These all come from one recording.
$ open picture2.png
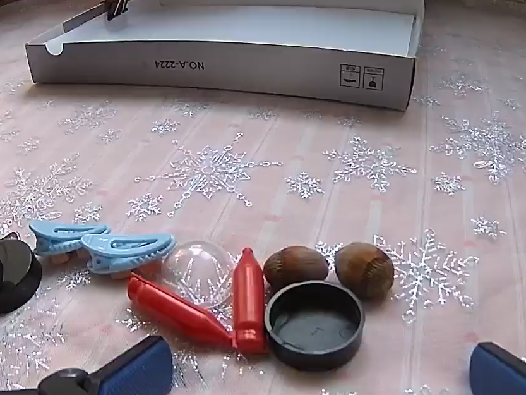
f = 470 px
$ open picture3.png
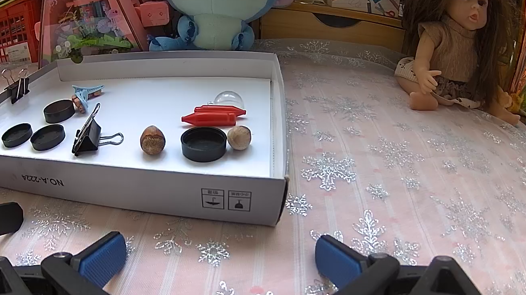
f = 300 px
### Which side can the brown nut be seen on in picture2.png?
right

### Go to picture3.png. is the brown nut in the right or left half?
left

